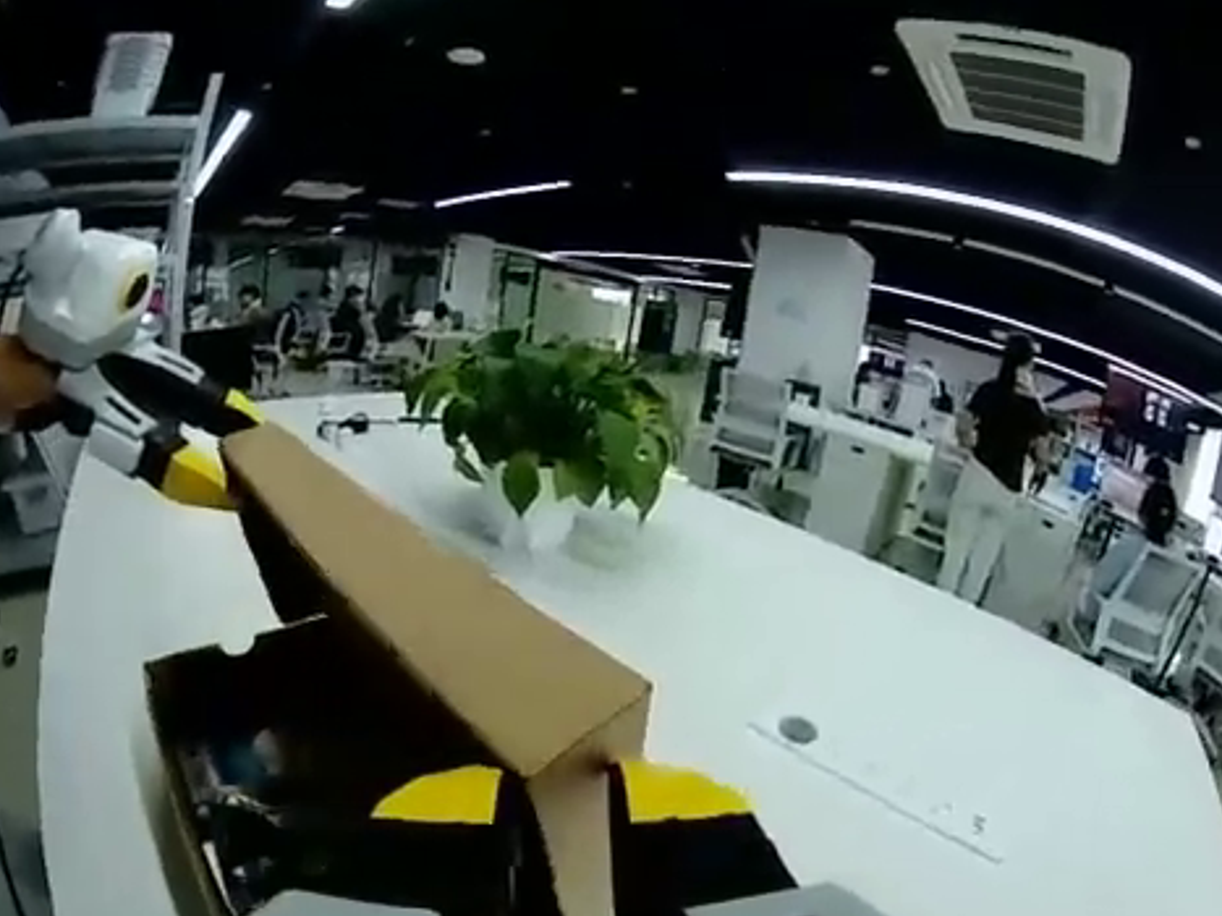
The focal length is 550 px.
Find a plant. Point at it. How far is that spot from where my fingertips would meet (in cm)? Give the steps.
Where the fingertips would meet: at (605, 747), depth ≈ 12.8 cm
Plant: at (566, 406), depth ≈ 65.3 cm
Forward = object depth - fingertip depth = 65.3 - 12.8 = 52.5 cm
Right of the fingertips ≈ -0.3 cm
Down from the fingertips ≈ -19.3 cm
Straight-line distance = √(forward² + right² + down²) = √(52.5² + (-0.3)² + (-19.3)²) = 55.9 cm
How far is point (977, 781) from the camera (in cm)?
38.1
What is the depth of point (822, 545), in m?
0.952
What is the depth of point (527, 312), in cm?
604.3
